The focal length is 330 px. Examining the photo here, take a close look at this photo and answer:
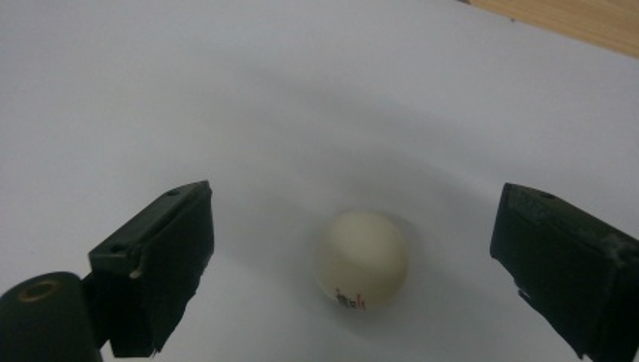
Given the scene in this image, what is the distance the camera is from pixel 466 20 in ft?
0.681

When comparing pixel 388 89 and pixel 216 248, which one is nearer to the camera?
pixel 216 248

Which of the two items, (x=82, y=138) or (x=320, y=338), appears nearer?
(x=320, y=338)

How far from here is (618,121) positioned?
184 mm

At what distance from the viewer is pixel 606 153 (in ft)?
0.585

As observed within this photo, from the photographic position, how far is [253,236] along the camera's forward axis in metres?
0.164

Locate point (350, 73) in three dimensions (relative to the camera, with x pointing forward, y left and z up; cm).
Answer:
(19.4, -1.9, 6.4)

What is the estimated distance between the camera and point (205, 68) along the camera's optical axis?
0.641 feet

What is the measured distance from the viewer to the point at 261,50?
20.0 centimetres

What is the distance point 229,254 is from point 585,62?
9.24 inches

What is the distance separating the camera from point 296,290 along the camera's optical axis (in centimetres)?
15.6

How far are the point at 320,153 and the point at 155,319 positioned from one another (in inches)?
4.94

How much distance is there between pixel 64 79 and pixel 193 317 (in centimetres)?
16.0

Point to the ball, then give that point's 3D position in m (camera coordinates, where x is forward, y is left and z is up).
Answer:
[363,258], at (0.124, -0.017, -0.029)

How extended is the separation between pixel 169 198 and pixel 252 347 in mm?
99

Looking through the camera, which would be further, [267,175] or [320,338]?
[267,175]

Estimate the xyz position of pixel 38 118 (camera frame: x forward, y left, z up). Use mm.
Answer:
(185, 159, 35)

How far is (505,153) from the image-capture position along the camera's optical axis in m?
0.178
